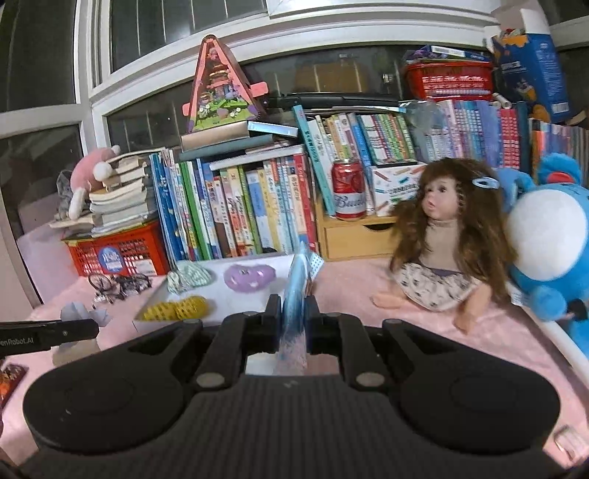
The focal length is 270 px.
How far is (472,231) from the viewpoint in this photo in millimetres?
328

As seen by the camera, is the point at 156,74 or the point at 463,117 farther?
the point at 156,74

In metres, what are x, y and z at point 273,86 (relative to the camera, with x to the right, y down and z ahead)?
(-0.058, -0.436, 0.698)

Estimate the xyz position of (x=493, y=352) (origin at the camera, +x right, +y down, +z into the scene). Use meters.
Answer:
(0.251, 0.144, 0.258)

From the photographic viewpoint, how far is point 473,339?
28.8cm

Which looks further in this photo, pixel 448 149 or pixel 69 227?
pixel 69 227

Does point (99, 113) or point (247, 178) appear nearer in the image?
point (247, 178)

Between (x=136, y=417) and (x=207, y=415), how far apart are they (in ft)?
0.049

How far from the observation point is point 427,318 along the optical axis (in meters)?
0.351

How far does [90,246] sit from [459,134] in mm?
970

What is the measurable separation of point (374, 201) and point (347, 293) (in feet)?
0.636

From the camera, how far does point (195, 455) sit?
0.033m

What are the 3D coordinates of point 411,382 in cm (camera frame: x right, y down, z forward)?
(2.7, 3.3, 5.3)

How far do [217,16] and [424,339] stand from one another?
0.971m

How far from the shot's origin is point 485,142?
0.469m

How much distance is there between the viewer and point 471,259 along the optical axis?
1.079 ft

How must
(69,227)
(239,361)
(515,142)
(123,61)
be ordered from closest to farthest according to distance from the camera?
(239,361) < (515,142) < (69,227) < (123,61)

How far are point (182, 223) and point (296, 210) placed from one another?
10.28 inches

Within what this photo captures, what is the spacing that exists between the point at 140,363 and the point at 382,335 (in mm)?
74

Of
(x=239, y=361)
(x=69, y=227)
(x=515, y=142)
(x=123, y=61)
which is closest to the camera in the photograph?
(x=239, y=361)

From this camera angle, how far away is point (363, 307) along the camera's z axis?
0.410 meters

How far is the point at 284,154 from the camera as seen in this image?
1.734ft

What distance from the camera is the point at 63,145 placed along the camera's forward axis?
2.060 ft
